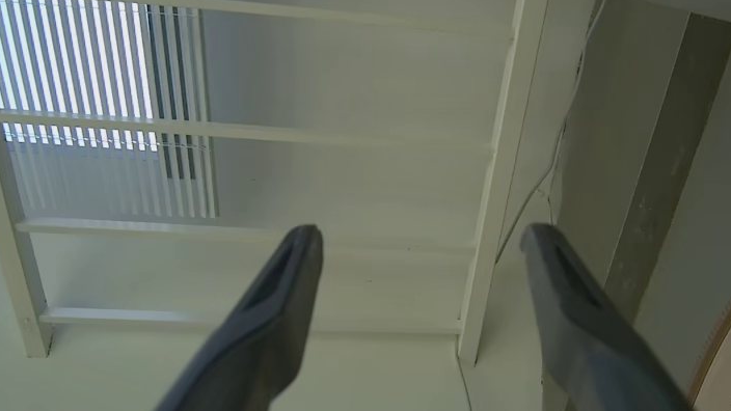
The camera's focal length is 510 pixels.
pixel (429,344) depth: 107.2 cm
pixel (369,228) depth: 117.9 cm
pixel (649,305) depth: 80.1 cm
